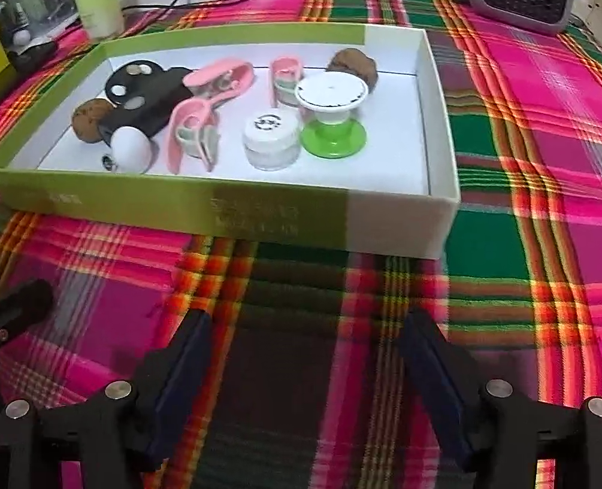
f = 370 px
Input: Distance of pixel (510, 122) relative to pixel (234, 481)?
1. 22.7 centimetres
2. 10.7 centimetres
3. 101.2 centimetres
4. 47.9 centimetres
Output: 1. 22.7 centimetres
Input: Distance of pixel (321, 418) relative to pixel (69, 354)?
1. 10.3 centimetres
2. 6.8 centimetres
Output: 1. 10.3 centimetres
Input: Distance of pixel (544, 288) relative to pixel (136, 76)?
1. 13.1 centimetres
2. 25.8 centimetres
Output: 2. 25.8 centimetres
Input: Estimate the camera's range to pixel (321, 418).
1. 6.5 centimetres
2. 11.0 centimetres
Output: 2. 11.0 centimetres
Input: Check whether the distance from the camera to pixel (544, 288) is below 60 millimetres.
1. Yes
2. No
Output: 2. No
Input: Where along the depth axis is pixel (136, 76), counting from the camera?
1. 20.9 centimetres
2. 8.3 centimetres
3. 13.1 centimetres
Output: 1. 20.9 centimetres
